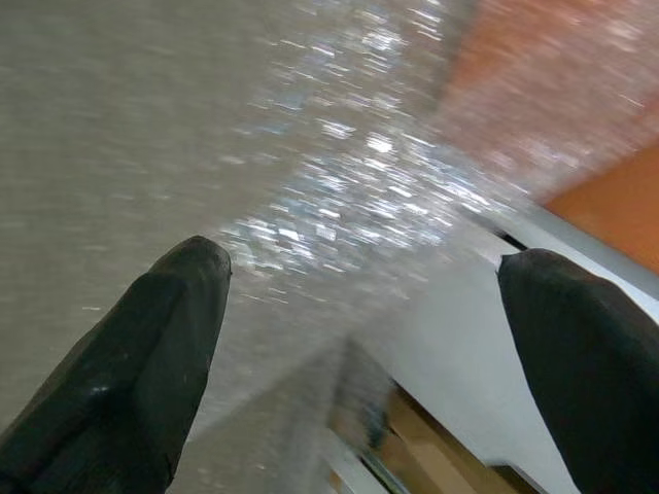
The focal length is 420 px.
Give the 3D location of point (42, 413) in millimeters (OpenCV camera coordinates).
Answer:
(-37, 22, 54)

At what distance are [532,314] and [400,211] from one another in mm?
72

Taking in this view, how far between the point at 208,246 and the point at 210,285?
0.012 meters

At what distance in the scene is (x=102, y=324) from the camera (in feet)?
0.209

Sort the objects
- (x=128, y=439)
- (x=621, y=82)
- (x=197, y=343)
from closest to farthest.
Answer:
(x=128, y=439)
(x=197, y=343)
(x=621, y=82)

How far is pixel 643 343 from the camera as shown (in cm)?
6.1

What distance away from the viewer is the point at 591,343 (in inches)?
2.65

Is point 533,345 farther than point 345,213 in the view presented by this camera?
No

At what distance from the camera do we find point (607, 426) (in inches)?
2.56

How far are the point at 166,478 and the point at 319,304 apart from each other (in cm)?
9.1

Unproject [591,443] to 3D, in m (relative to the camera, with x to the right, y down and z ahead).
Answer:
(0.043, 0.033, 0.069)

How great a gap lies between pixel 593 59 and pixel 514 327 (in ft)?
0.376

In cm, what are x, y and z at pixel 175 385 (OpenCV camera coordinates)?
(-2.5, 2.4, 6.9)

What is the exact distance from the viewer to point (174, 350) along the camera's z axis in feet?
0.222

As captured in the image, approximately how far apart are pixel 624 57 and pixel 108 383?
180mm

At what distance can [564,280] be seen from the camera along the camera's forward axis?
7.8 centimetres

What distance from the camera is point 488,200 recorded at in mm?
158

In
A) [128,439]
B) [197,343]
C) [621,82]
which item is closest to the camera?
[128,439]

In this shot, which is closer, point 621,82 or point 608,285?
point 608,285

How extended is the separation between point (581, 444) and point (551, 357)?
15 mm

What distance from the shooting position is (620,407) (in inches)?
2.43

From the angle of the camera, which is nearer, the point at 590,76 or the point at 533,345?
the point at 533,345

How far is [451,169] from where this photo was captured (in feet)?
0.527
